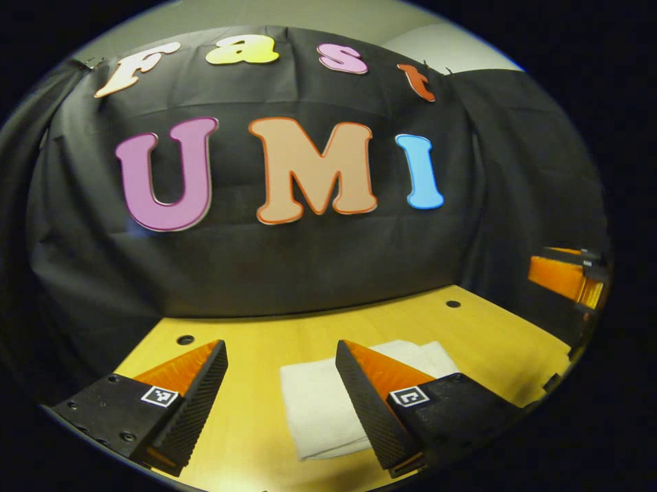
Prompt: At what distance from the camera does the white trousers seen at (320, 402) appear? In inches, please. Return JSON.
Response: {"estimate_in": 11.3}

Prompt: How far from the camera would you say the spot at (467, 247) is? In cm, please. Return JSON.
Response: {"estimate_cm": 79.0}

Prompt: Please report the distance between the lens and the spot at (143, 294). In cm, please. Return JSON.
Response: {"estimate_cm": 46.7}

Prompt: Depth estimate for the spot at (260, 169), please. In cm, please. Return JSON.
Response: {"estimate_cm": 46.5}

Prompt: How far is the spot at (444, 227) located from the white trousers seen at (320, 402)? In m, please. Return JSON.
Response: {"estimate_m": 0.699}

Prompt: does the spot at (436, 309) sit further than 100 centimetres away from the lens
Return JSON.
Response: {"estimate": false}

